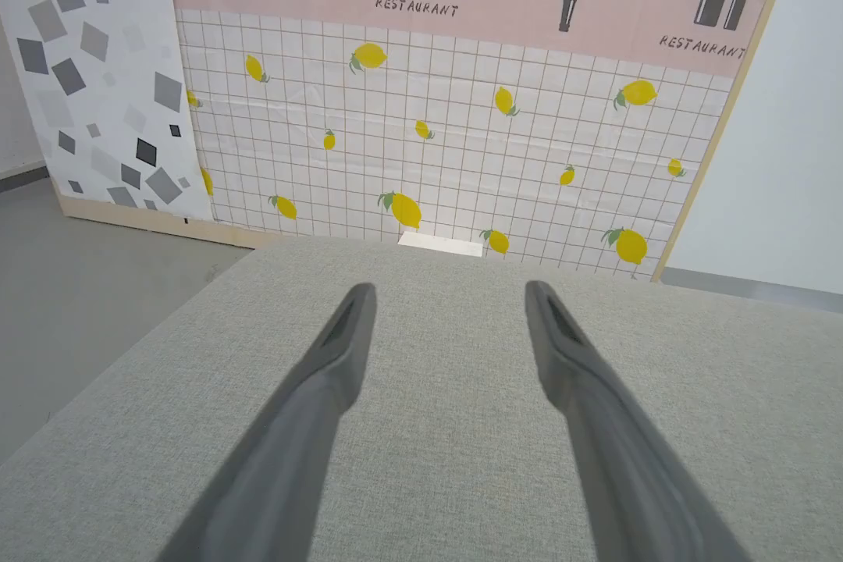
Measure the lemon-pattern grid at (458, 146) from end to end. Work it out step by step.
Physical span ≈ 126.5 cm
Edge pixels: (191, 112), (694, 177)
Apparent span = sqrt((694 - 191)^2 + (177 - 112)^2) = 507 px
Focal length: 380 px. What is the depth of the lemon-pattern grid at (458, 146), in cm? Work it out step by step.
Distance = focal length * physical span / apparent span = 380 * 126.5 / 507 = 94.8 cm
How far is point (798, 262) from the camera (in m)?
1.120
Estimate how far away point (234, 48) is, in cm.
87.9
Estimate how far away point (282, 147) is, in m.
0.989
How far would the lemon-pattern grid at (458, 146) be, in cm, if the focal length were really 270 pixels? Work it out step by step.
Distance = focal length * physical span / apparent span = 270 * 126.5 / 507 = 67.4 cm
